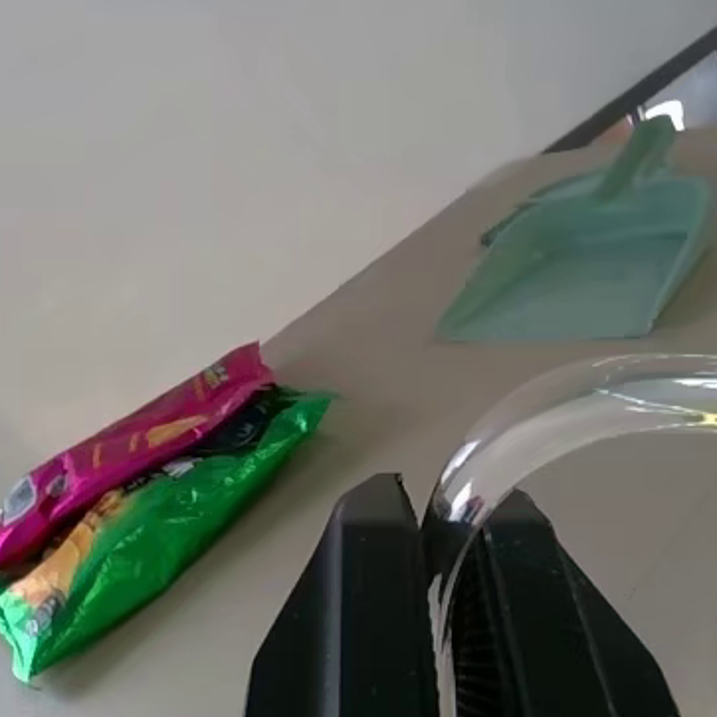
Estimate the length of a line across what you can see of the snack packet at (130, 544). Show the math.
Actual span: about 19.8 cm
Opposite edges: (2, 635), (326, 407)
Apparent span = sqrt((326 - 2)^2 + (635 - 407)^2) = 396 px
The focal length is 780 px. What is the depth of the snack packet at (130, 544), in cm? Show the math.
Distance = focal length * actual span / apparent span = 780 * 19.8 / 396 = 39.0 cm
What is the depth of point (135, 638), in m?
0.343
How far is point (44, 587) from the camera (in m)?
0.370
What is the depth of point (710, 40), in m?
1.081
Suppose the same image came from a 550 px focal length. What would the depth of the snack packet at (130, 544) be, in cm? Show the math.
Distance = focal length * actual span / apparent span = 550 * 19.8 / 396 = 27.5 cm
